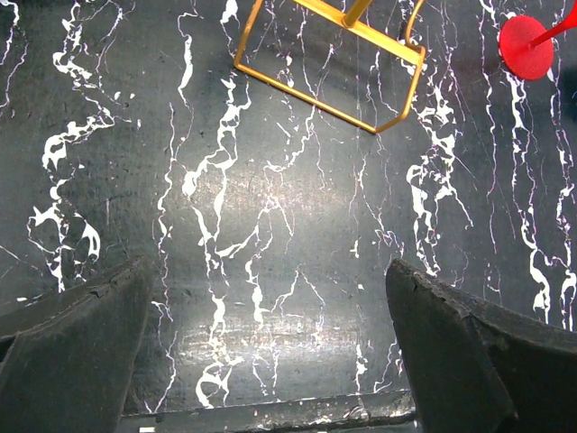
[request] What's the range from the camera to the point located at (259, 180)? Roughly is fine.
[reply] 13 in.
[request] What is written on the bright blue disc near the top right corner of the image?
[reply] The disc near the top right corner is red rather than blue, and no writing is visible on it.
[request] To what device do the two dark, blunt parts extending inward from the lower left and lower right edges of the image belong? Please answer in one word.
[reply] Gripper
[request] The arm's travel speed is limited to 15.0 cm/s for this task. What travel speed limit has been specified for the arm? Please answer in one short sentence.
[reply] The arm's travel speed is limited to 15.0 cm/s.
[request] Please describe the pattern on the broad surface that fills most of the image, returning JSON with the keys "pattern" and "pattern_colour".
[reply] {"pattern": "marble-like veins", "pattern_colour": "white"}
